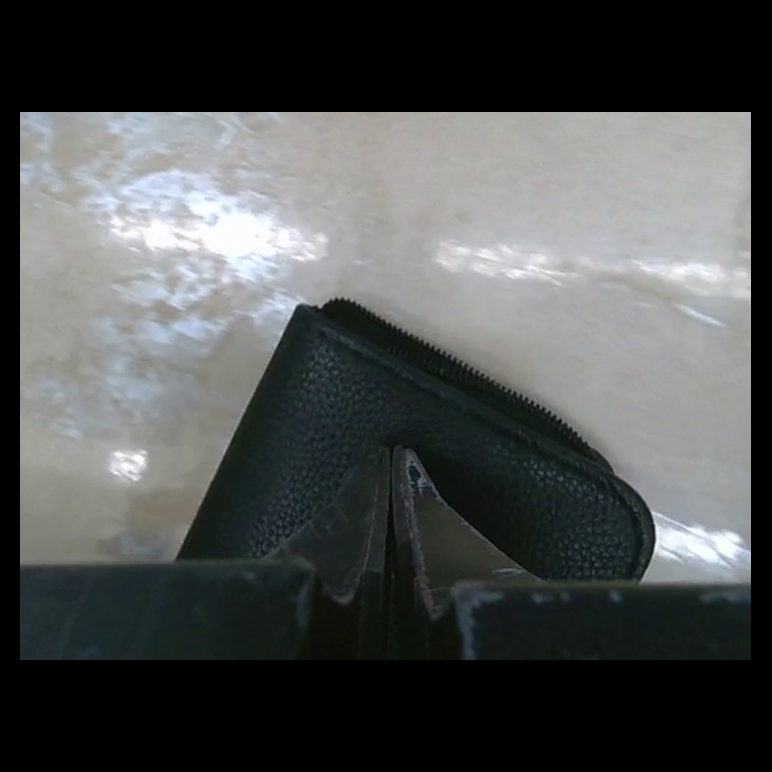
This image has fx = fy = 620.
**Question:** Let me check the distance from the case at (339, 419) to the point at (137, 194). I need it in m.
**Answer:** 0.092

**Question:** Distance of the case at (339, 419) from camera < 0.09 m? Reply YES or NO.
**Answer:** NO

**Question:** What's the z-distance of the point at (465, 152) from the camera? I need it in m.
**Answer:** 0.168

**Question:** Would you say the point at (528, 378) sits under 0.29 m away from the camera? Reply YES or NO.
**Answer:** YES

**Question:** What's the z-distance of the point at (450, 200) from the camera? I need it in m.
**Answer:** 0.169

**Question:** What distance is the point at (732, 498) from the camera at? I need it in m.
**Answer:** 0.164

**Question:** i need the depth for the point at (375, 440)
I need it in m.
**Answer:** 0.162

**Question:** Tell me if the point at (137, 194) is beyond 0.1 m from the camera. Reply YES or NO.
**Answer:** YES

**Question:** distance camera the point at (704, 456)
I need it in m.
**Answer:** 0.164

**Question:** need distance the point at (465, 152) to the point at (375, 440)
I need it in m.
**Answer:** 0.082

